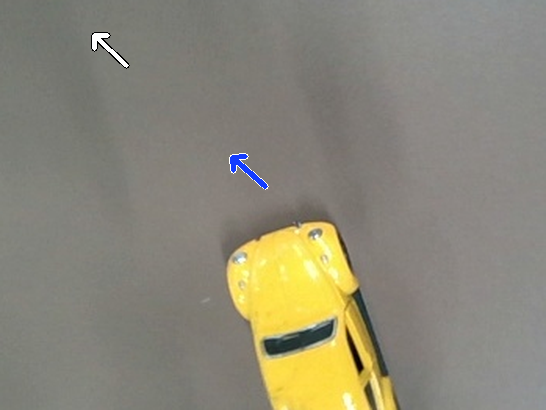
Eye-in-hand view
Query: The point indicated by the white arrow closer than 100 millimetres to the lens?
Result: no
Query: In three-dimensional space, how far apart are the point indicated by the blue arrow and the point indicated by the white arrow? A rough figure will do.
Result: 72 millimetres
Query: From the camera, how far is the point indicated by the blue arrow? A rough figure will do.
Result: 246 millimetres
